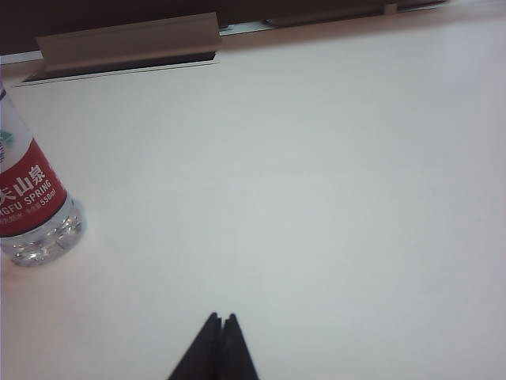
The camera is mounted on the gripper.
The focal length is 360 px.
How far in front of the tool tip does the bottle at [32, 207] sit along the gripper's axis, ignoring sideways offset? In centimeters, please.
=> 14.9 centimeters from the fingertips.
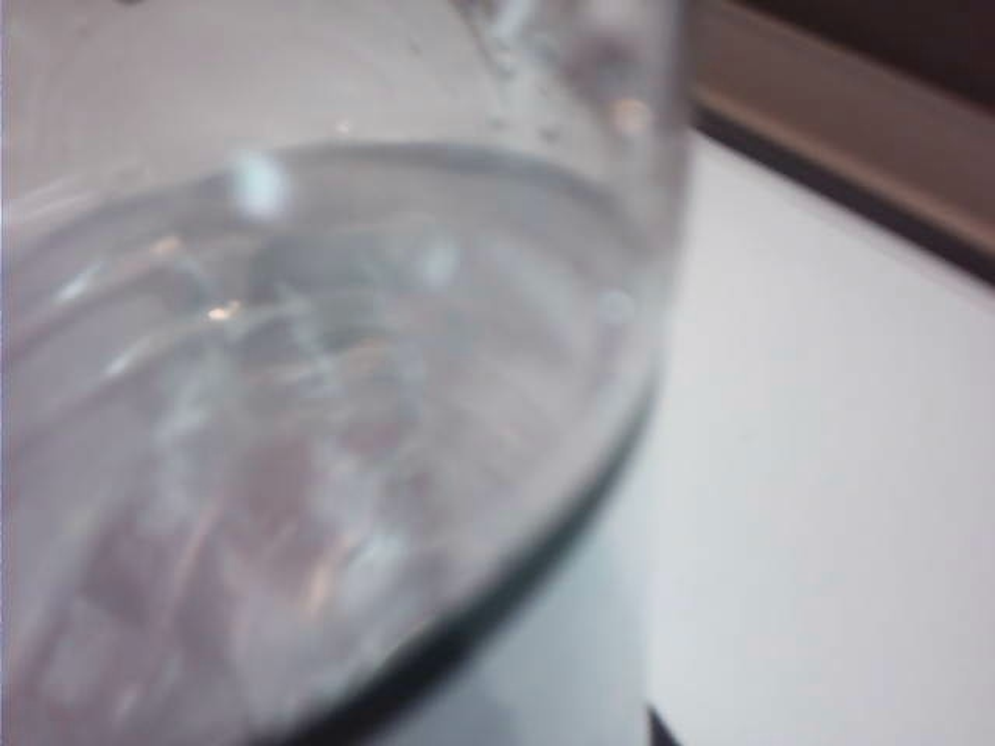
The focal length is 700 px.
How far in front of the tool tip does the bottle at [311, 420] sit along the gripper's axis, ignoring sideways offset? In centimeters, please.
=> 12.3 centimeters from the fingertips.
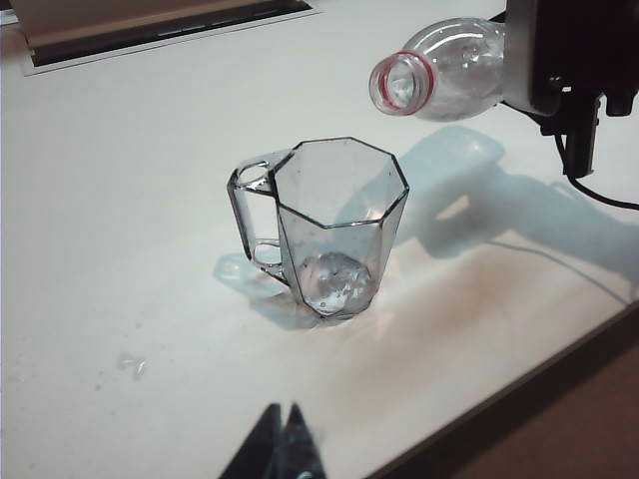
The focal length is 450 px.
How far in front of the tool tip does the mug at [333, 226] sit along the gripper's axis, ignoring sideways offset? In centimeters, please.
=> 15.2 centimeters from the fingertips.
